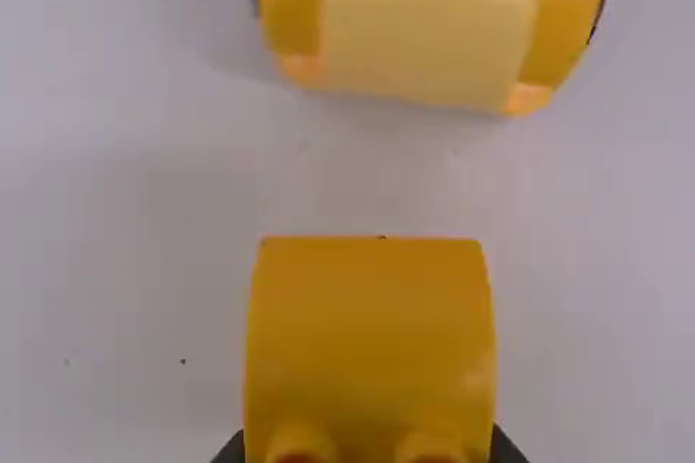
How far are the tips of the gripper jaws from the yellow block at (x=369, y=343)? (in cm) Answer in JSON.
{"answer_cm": 3.2}
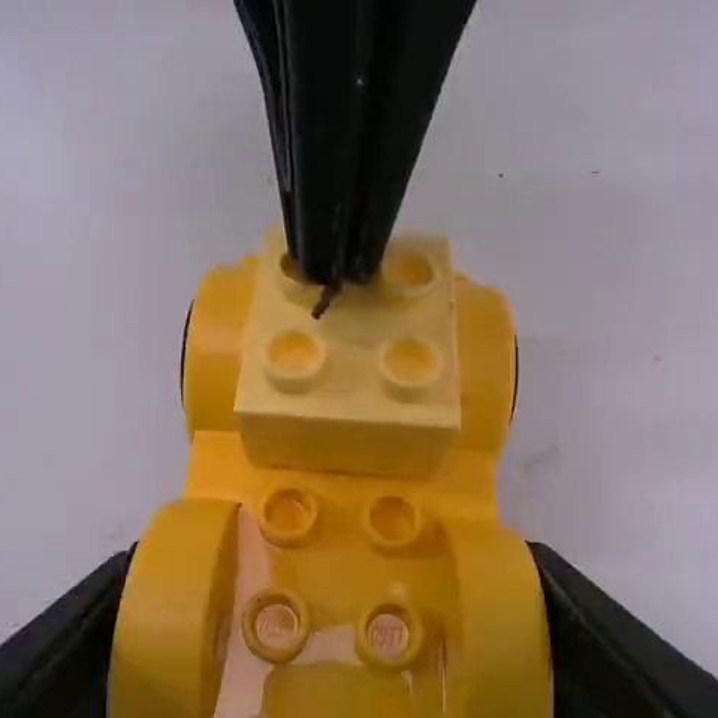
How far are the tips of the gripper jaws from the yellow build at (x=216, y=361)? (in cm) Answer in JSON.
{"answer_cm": 4.0}
